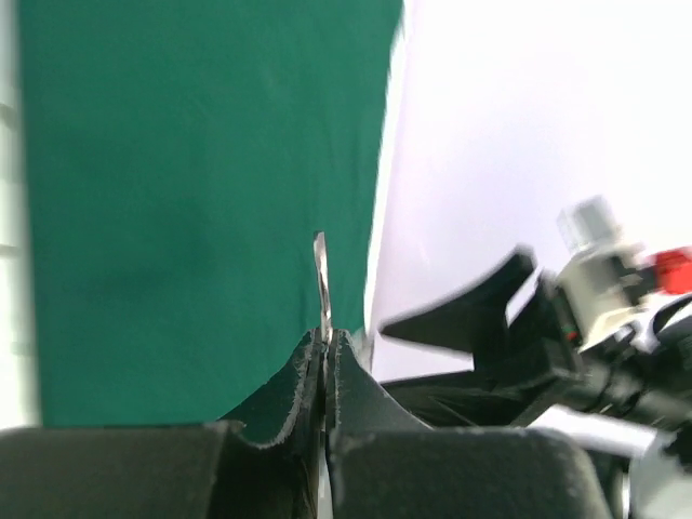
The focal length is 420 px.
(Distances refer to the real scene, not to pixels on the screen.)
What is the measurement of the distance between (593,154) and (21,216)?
2.669ft

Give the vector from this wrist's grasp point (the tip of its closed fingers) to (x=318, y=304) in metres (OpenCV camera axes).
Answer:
(-0.038, 0.031, 0.421)

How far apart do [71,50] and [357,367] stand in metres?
0.205

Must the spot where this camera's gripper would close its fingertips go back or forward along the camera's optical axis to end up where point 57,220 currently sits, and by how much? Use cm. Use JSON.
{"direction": "forward", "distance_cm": 5.5}

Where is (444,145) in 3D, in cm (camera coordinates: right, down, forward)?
(17.8, -22.7, 81.3)

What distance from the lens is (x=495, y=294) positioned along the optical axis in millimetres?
286

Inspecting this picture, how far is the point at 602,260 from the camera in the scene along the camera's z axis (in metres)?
0.210

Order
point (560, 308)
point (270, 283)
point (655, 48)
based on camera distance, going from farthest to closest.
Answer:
point (655, 48) > point (270, 283) > point (560, 308)

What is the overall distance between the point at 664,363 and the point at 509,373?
0.104m

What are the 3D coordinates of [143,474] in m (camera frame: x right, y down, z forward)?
(-0.016, 0.016, 0.031)

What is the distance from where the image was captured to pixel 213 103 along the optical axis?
0.974 ft

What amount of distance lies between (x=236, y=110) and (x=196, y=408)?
23.9 centimetres

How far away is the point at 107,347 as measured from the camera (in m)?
0.245

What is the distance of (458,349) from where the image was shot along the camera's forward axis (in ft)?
1.029

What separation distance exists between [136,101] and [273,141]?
0.159 metres

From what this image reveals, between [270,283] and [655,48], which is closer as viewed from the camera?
[270,283]

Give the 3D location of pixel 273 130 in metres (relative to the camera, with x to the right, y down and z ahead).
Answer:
(-0.072, -0.120, 0.382)

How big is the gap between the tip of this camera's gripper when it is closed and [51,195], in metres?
0.155

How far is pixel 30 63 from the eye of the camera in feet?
0.593

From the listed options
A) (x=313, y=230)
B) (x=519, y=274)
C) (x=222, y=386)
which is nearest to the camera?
(x=519, y=274)

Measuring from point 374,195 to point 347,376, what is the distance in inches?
26.19

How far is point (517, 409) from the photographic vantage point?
0.243 metres

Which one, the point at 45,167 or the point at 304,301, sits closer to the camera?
the point at 45,167

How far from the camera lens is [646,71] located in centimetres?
69.3

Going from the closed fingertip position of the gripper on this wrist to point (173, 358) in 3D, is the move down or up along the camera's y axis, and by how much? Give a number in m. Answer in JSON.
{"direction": "down", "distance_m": 0.045}

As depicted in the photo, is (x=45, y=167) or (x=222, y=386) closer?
(x=45, y=167)

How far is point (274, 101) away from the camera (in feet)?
1.224
